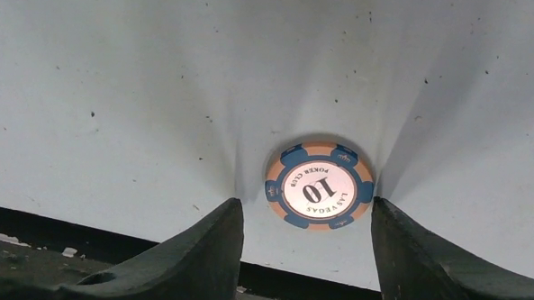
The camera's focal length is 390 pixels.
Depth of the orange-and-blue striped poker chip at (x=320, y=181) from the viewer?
Close to 5.6 in.
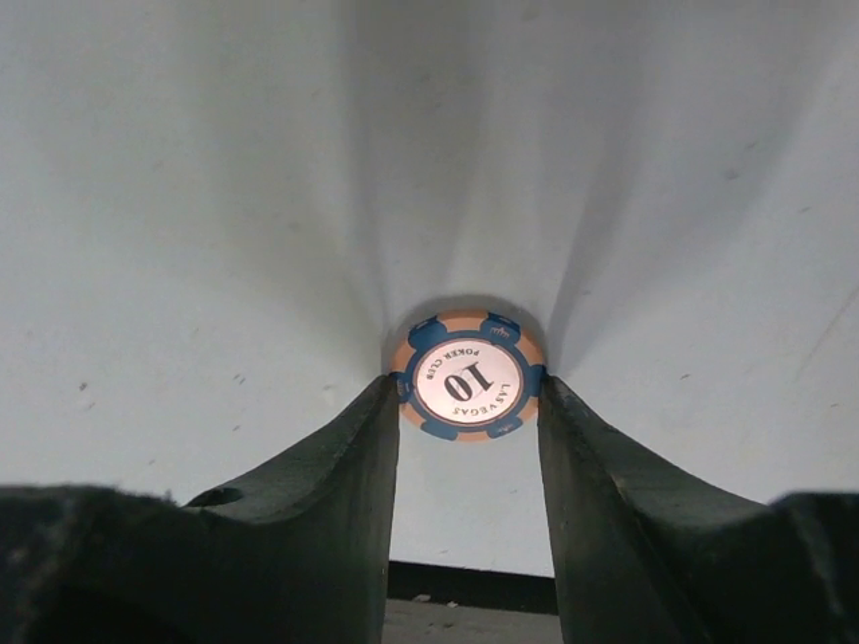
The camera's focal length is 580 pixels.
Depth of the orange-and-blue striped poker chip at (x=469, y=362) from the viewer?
Close to 5.6 in.
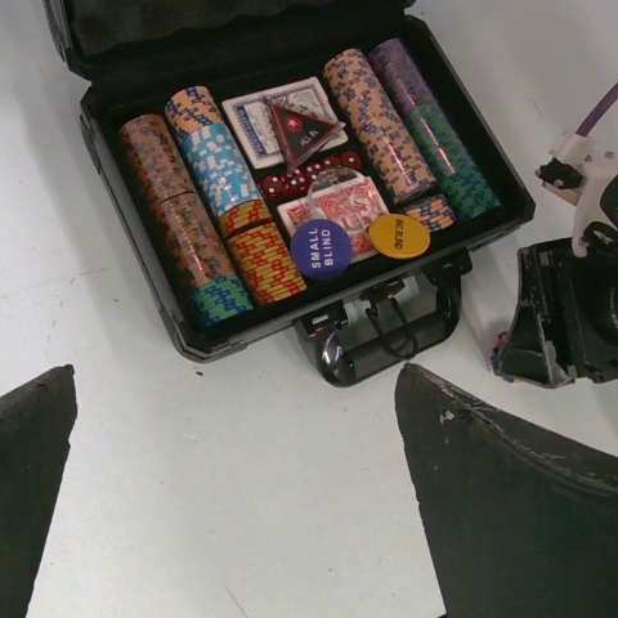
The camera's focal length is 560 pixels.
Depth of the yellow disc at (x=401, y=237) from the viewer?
Close to 17.0 in.
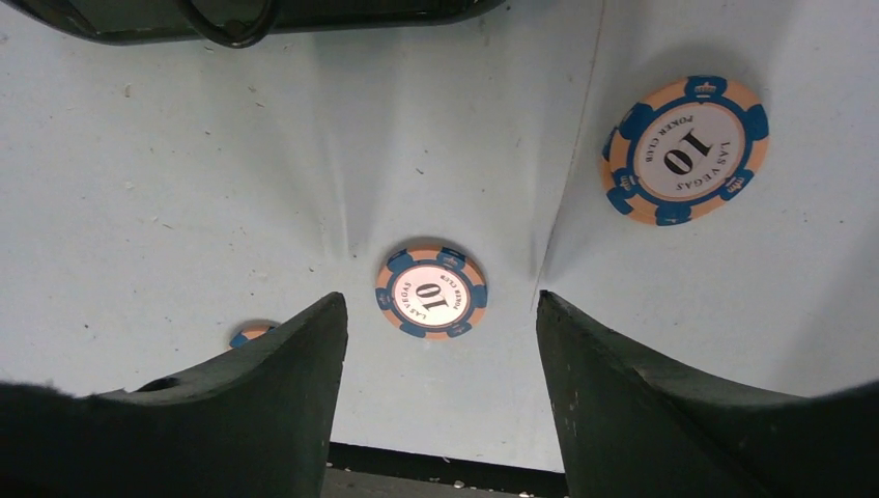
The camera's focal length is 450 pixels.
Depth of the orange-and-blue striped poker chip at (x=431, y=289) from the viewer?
Close to 6.3 in.
